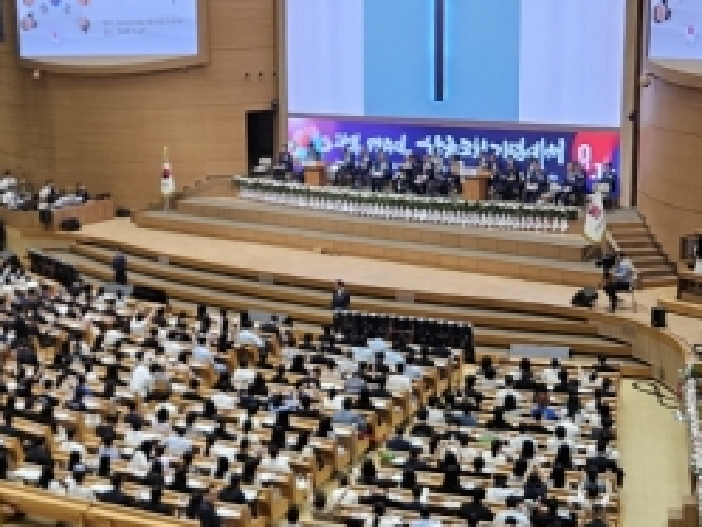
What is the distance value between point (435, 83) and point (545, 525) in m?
15.5

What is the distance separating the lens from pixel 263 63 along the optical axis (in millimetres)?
28471

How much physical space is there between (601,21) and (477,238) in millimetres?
4834

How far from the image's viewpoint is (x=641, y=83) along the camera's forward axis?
23598 mm

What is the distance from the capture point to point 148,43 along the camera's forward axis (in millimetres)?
27985

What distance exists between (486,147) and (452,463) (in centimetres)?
1359

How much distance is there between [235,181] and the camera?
90.4 feet

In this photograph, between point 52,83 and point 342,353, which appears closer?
point 342,353

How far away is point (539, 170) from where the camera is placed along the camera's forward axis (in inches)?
962

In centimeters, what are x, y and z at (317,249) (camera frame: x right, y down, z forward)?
(-65, -26, 2410)

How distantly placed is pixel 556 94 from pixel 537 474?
43.6 feet

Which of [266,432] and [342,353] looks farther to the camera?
[342,353]

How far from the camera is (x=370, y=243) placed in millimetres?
23592

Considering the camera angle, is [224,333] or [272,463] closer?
[272,463]

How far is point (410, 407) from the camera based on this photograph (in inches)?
649

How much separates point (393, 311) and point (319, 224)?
13.7 feet

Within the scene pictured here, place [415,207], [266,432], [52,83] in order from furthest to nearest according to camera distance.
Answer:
[52,83] > [415,207] > [266,432]

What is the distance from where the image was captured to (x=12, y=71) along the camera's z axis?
30632 millimetres

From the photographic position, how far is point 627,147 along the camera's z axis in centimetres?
2408

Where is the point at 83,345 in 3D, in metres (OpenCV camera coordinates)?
(-4.00, 1.22, 18.88)

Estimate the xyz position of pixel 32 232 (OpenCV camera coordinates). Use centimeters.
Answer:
(-696, -69, 2753)

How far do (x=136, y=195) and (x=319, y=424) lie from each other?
48.5 feet

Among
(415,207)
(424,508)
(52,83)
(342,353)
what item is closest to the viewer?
(424,508)
